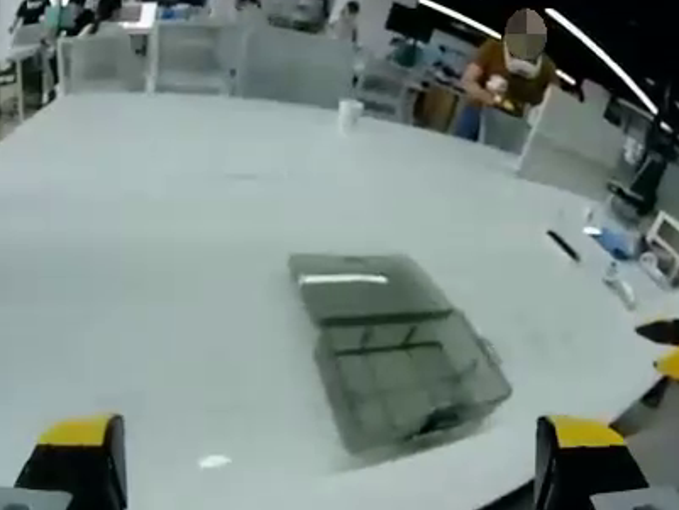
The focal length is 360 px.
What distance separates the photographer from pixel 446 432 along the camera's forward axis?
297 millimetres

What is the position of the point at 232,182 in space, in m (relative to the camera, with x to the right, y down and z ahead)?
(-0.179, -0.124, 0.580)

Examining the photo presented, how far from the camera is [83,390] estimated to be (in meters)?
0.232

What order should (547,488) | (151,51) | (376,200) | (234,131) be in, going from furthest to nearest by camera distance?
(151,51), (234,131), (376,200), (547,488)

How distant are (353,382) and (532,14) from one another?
171.3cm

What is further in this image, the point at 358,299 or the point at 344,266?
the point at 344,266

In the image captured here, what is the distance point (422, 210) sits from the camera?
673mm

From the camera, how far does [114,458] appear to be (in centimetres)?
7.4

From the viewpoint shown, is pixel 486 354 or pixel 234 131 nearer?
pixel 486 354

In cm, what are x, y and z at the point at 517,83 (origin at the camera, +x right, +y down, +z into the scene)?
(88.5, -85.1, 148.4)

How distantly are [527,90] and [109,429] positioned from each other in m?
1.938

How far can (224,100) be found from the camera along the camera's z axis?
101.4 cm

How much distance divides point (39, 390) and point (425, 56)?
489.0 cm

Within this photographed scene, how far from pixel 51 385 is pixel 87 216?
27.6 cm

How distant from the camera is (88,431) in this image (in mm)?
76

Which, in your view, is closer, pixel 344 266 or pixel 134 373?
pixel 134 373

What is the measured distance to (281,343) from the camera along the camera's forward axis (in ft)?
1.117

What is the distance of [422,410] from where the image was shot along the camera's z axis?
313mm

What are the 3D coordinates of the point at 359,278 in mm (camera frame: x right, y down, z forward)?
(24, 28, 426)

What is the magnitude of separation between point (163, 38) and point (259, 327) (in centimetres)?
188.7

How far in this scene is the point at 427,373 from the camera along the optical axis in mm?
352

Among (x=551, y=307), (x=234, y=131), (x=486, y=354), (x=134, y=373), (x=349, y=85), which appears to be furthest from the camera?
(x=349, y=85)

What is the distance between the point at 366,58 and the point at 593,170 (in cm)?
217.9
